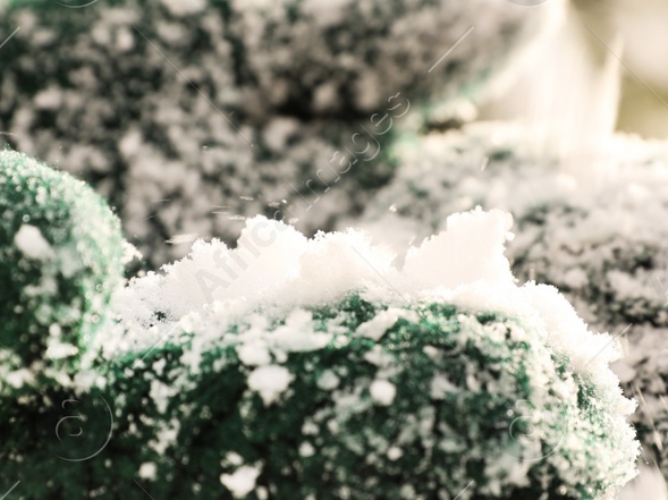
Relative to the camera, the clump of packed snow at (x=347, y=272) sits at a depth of 9.9 inches.
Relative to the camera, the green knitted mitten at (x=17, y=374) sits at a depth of 9.4 inches.
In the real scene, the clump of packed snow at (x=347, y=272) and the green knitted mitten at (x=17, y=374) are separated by 2.6 inches, point to point.
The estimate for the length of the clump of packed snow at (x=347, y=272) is 4.0 inches.
